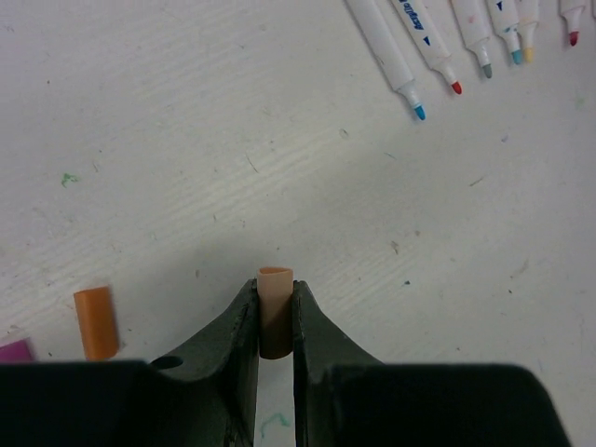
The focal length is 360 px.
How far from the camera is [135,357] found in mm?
161

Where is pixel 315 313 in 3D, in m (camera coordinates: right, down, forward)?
(0.003, 0.025, 0.105)

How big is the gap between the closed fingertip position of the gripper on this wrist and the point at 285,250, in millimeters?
33

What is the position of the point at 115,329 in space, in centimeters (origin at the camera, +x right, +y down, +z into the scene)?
(-8.3, 4.6, 16.0)

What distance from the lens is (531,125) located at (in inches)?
8.45

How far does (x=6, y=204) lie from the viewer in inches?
5.96

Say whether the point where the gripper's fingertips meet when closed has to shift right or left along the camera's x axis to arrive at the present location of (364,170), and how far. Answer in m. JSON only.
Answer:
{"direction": "right", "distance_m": 0.040}

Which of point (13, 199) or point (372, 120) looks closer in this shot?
point (13, 199)

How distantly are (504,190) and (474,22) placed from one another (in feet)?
0.313

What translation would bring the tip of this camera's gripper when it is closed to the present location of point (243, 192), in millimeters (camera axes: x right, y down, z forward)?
(-21, -41, 26)

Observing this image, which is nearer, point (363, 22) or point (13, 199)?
point (13, 199)

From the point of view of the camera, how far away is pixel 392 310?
7.50 inches

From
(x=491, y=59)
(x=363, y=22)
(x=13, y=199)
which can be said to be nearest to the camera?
(x=13, y=199)

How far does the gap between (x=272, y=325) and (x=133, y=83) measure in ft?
0.413

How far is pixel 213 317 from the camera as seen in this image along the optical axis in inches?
6.68

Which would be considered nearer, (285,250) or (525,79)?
(285,250)

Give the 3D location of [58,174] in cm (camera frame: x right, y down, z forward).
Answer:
(-10.7, -2.2, 15.6)

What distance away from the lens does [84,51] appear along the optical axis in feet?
0.525

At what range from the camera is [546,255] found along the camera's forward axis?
0.704 ft

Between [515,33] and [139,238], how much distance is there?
0.232 metres

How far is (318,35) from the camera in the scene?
18.6 cm

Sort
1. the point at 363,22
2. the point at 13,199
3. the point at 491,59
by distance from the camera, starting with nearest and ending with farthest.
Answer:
the point at 13,199 < the point at 363,22 < the point at 491,59

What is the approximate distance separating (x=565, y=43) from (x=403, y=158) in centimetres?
13.6

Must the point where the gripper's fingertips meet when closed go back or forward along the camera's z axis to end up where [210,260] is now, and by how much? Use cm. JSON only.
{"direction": "forward", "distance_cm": 2.2}

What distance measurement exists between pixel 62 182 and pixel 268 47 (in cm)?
11.4

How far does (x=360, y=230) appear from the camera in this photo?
188mm

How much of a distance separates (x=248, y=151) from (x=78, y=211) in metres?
0.080
